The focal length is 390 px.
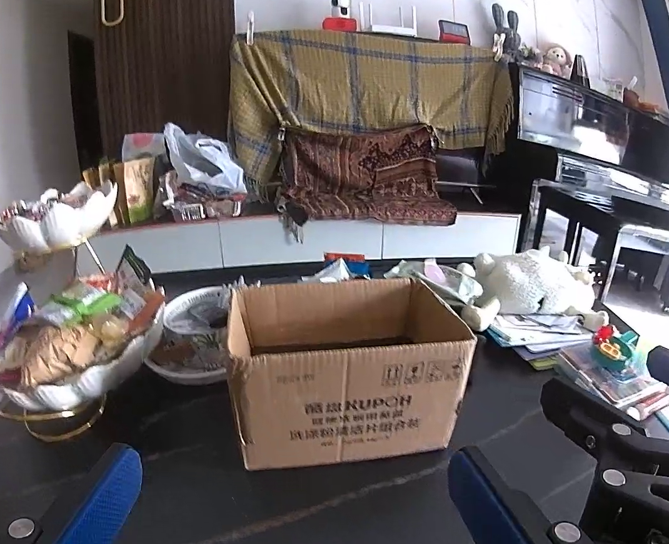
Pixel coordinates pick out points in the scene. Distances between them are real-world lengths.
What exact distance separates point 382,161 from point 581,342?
1.27 meters

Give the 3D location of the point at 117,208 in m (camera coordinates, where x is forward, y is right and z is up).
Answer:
(1.432, -0.897, 0.299)

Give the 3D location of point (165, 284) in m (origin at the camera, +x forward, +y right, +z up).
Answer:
(1.525, -0.711, -0.037)

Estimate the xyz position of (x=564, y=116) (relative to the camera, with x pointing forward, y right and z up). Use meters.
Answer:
(1.627, 1.191, 0.850)

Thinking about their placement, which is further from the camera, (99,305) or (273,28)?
(273,28)

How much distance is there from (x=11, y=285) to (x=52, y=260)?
1.302 ft

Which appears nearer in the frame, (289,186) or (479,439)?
(479,439)

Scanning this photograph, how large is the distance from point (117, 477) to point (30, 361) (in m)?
0.38

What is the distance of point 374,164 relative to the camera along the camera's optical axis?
66.02 inches

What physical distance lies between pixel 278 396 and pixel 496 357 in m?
0.41

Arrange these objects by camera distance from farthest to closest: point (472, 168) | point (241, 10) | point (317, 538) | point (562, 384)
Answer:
point (472, 168)
point (241, 10)
point (317, 538)
point (562, 384)

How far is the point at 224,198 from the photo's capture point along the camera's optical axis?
1481 mm

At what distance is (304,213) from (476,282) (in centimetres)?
95.6

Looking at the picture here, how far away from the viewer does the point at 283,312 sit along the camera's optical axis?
0.45 meters

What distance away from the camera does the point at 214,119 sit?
1.64 metres

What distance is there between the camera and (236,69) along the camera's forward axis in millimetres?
1410

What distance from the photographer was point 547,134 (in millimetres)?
1654

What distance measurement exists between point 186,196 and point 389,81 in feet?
3.27

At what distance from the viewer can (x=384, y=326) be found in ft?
1.56

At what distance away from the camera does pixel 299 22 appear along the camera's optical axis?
1.52m

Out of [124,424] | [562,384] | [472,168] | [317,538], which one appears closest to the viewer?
[562,384]

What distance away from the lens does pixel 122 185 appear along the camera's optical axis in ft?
4.56

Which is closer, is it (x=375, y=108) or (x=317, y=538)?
(x=317, y=538)
